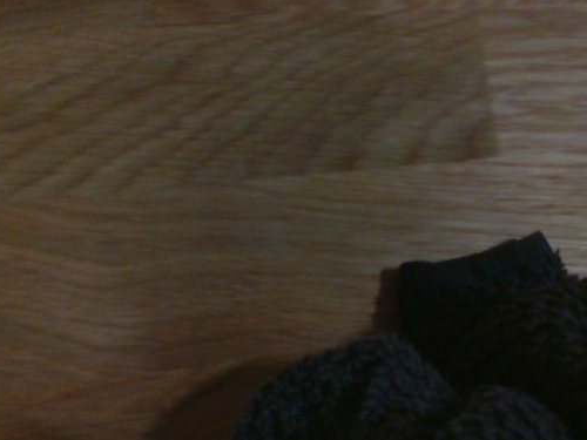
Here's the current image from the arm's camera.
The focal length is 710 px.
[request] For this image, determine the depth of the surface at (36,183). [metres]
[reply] ~0.209 meters
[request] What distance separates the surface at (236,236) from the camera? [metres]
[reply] ~0.208 meters
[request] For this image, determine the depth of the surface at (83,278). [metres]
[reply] ~0.201 meters
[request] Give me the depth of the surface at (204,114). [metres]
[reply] ~0.220 meters
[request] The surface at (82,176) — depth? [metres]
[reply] ~0.211 meters
